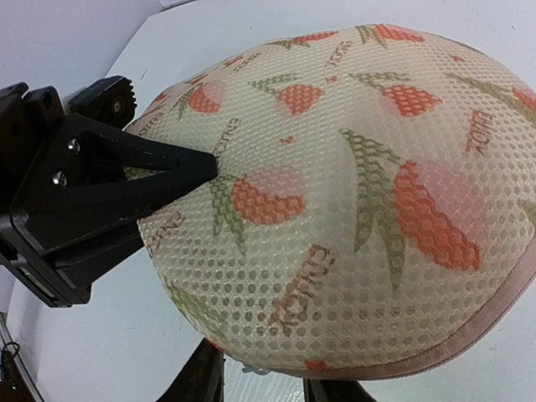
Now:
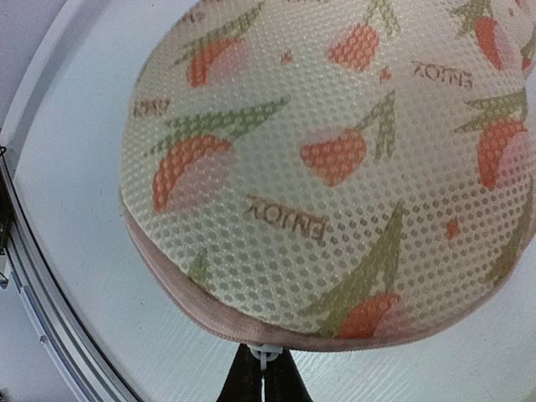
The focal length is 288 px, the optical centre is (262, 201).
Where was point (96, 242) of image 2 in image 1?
out of view
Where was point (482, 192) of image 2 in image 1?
out of view
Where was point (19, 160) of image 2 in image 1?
[39, 364]
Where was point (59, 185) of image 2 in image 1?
out of view
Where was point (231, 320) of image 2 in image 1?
moved
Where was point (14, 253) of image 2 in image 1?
out of view
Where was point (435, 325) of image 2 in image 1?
out of view
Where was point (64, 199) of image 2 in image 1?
out of view
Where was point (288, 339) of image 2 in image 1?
moved
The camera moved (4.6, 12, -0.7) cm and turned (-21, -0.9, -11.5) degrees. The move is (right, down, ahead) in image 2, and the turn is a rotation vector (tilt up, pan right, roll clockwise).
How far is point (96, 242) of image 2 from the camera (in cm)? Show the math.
In image 1: out of view, so can't triangulate
Depth ≈ 24.3 cm
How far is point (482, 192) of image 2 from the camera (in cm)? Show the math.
In image 1: out of view, so can't triangulate
Depth ≈ 7.4 cm
